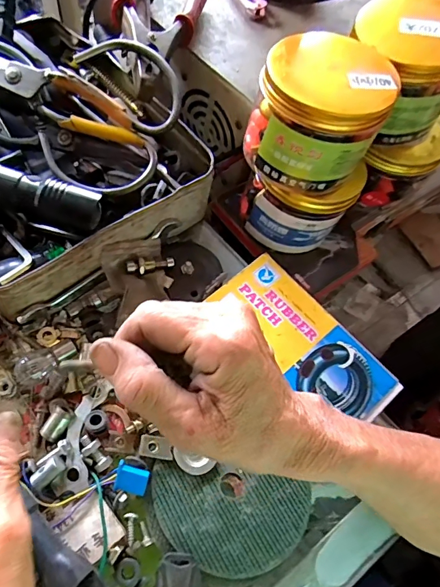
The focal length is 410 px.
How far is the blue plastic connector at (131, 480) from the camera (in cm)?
27.1
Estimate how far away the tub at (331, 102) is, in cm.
27.2
